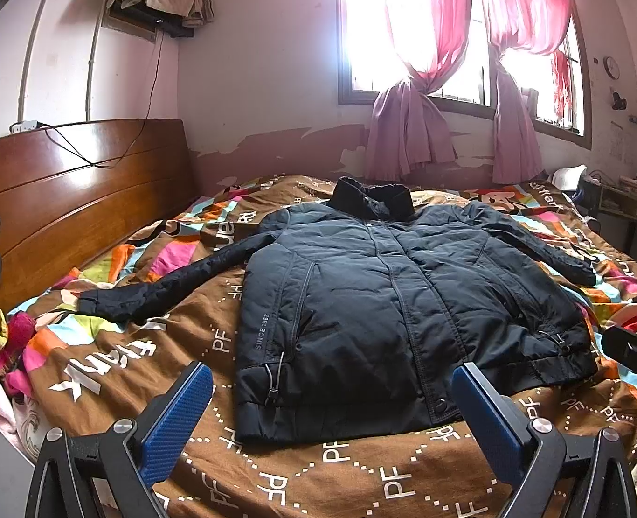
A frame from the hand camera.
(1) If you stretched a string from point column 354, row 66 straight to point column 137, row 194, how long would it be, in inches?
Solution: Around 48.8 inches.
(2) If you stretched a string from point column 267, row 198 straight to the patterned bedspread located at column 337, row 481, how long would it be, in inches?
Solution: Around 42.0 inches.
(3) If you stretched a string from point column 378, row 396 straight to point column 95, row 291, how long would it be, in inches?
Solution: Around 23.1 inches.
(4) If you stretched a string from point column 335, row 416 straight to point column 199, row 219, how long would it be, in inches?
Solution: Around 35.7 inches.
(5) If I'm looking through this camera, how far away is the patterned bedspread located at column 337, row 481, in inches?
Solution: Looks like 7.3 inches.
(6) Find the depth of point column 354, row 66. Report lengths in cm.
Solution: 129.3 centimetres.
